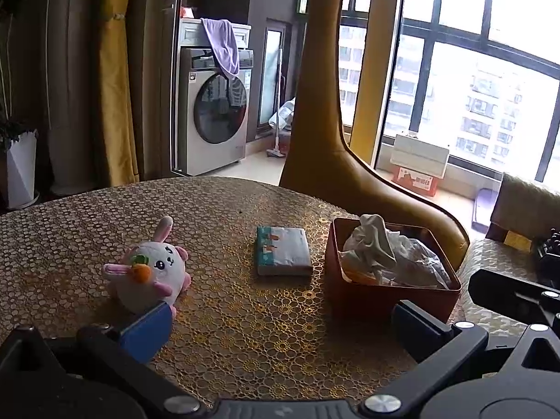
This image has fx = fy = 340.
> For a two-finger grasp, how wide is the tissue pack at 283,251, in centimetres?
8.6 centimetres
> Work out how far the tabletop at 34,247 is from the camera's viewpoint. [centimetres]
49.6 centimetres
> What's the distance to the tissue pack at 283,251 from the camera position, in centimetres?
54.0 centimetres
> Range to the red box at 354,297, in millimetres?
426 millimetres
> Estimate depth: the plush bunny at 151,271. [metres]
0.375 metres
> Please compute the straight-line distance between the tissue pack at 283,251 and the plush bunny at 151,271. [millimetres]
226 millimetres
